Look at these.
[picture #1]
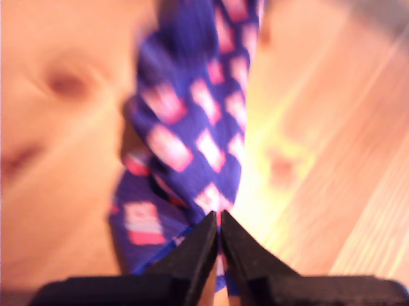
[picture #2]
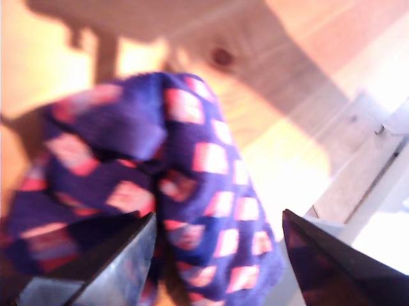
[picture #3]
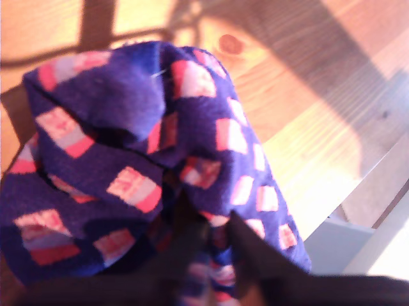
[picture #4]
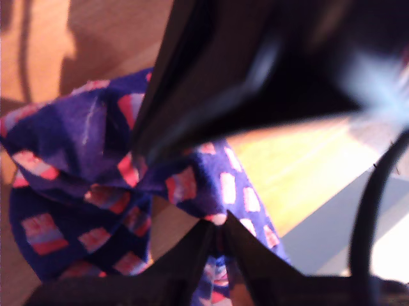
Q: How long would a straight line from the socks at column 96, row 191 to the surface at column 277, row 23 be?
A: 13.8 cm or so.
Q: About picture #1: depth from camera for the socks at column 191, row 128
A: Depth: 17.2 cm.
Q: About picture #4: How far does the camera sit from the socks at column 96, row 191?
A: Estimated at 15.7 cm.
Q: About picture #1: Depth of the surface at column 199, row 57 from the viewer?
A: I'd estimate 19.1 cm.
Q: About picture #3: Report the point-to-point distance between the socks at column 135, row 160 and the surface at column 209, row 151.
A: Around 3.2 cm.
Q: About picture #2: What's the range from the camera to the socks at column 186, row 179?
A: Estimated at 14.2 cm.
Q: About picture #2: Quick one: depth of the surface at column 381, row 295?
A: About 6.6 cm from the camera.
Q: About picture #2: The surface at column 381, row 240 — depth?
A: I'd say 32.4 cm.
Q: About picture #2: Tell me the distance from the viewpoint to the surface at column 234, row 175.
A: Depth: 15.8 cm.
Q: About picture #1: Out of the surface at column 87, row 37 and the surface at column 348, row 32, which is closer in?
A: The surface at column 87, row 37 is nearer.
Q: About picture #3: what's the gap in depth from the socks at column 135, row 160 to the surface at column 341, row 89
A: About 9.6 cm further away.
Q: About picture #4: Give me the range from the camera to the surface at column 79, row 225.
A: Its depth is about 16.4 cm.
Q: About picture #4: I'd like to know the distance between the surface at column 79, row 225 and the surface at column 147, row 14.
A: 12.8 cm
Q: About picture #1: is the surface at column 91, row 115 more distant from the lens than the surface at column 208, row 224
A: yep
